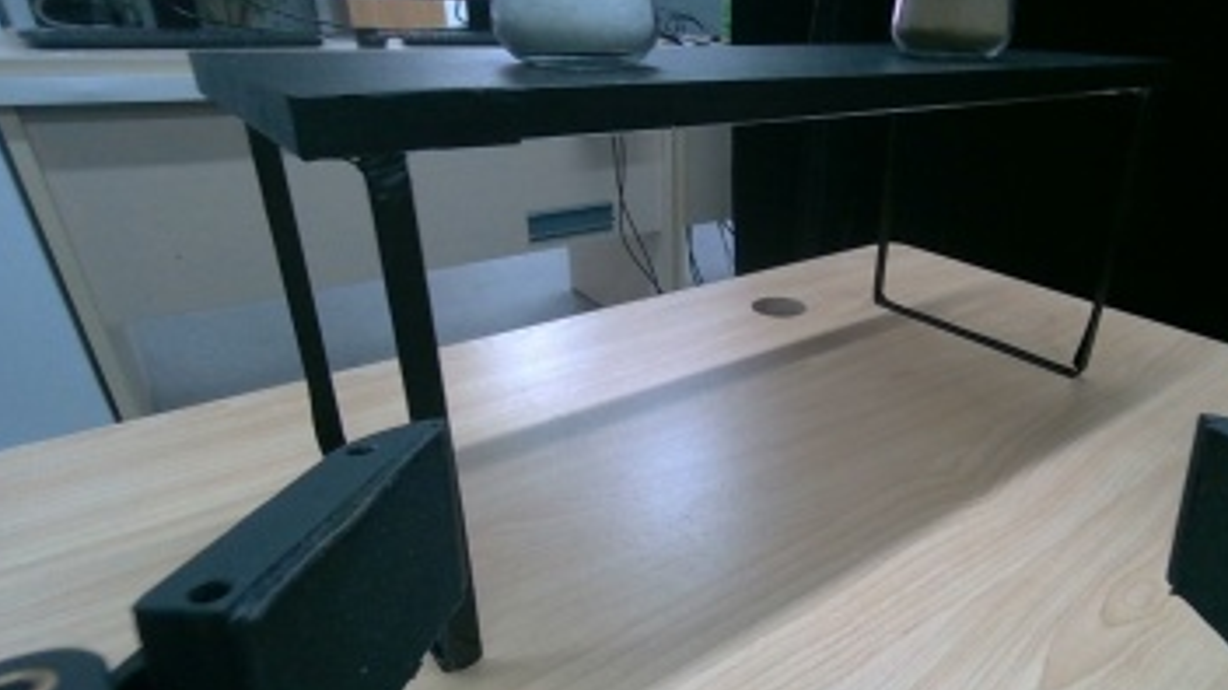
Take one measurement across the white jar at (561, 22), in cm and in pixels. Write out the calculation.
True size ≈ 6.7 cm
Edges: (495, 22), (655, 22)
Size in the image = 655 - 495 = 160 px
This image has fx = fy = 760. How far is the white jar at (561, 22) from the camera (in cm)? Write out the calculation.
Depth = focal length · true size / size in the image = 760 · 6.7 / 160 = 31.8 cm
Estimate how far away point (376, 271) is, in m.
1.595
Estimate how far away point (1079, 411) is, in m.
0.566
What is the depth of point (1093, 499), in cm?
46.5
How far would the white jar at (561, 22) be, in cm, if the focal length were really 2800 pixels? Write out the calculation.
Depth = focal length · true size / size in the image = 2800 · 6.7 / 160 = 117.2 cm
